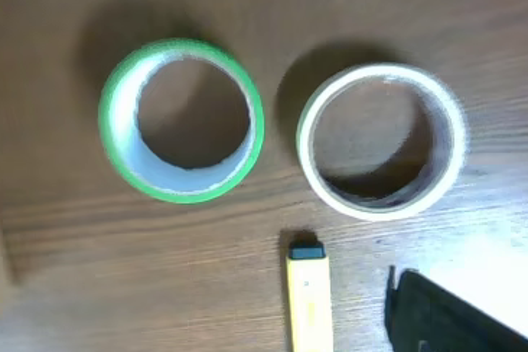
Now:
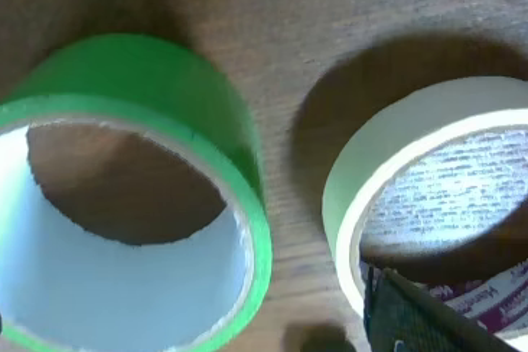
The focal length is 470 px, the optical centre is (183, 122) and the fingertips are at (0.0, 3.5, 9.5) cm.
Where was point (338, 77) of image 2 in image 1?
[300, 64]
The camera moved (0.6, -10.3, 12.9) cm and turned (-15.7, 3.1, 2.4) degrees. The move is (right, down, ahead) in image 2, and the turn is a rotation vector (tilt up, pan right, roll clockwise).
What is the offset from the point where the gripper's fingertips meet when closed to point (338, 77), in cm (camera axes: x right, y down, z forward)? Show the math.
Same point in image 1: (300, 64)
Lens distortion: small
With the camera's turn undone = (300, 64) rotated by (15.7, -3.1, -2.4) degrees = (276, -78)
Parallax in y = -78 - 77 = -155 px
Pixels from centre = -78 - 122 = -200 px
Depth = (focal length · move down - pixels from centre · move ahead) / parallax = (470 · (-10.3) - (-200) · 12.9) / (-155) = (-4841 - (-2580)) / (-155) = -2261 / (-155) = 14.6 cm
Right of the camera = (x - centre x) · depth / focal length = (338 - 183) · 14.6 / 470 = 4.8 cm
Down from the camera = (y - centre y) · depth / focal length = (77 - 122) · 14.6 / 470 = -1.4 cm
From the fingertips = (right, down, depth) - fingertips = (4.8, -1.4, 14.6) - (0.0, 3.5, 9.5) = (4.8, -4.9, 5.1) cm
Between the fingers? no
